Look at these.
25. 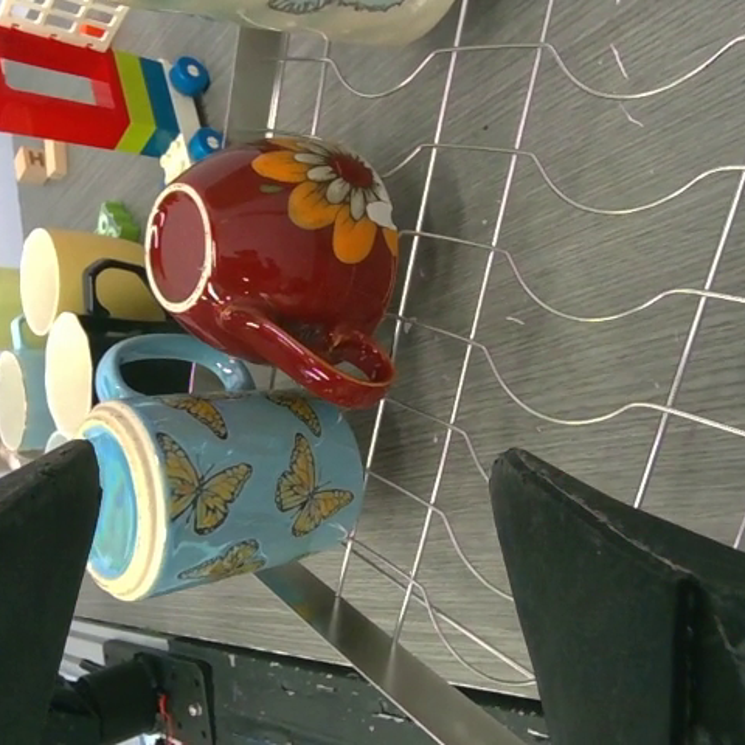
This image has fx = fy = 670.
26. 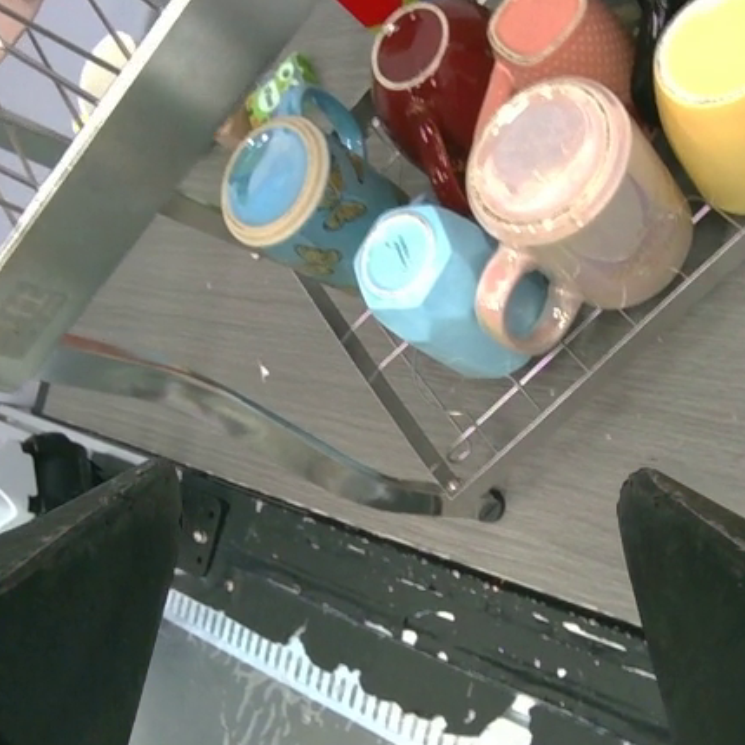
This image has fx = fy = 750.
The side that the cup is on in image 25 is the left.
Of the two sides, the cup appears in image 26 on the right.
